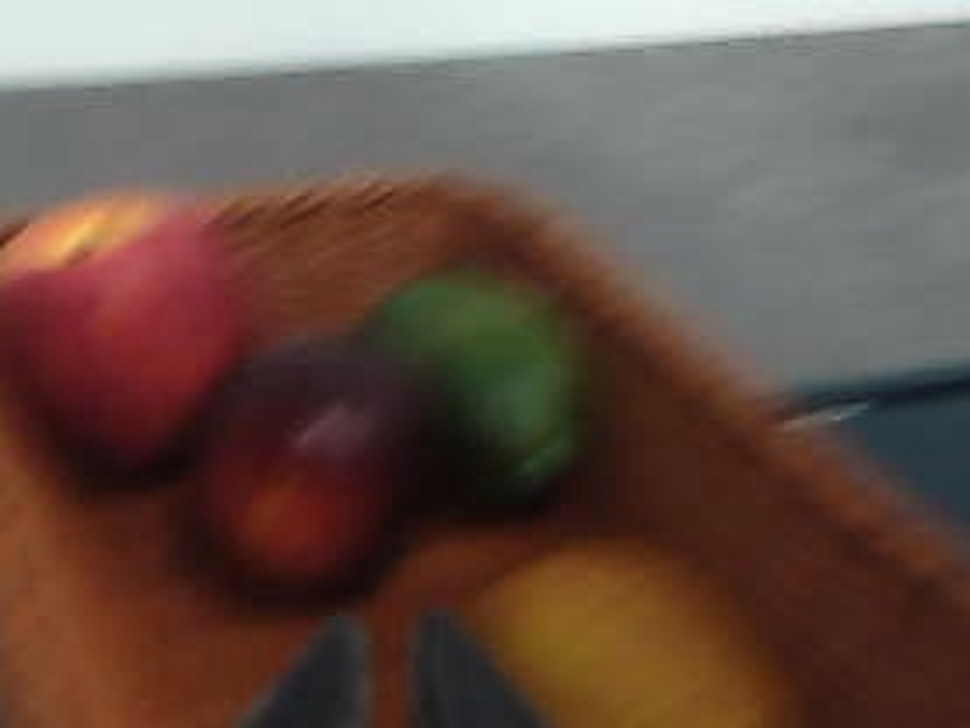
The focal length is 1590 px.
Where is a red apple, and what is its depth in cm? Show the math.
Pixel: (120, 313)
Endpoints: (29, 398), (216, 235)
Size in pixels = sqrt((216 - 29)**2 + (398 - 235)**2) = 248 px
Physical size ~ 6.4 cm
Depth = focal length * physical size / size in pixels = 1590 * 6.4 / 248 = 41.0 cm
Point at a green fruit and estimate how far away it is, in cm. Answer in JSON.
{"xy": [492, 348], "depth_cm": 40.9}
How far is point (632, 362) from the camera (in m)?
0.421
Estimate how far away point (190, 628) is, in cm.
37.7
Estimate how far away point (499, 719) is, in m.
0.103
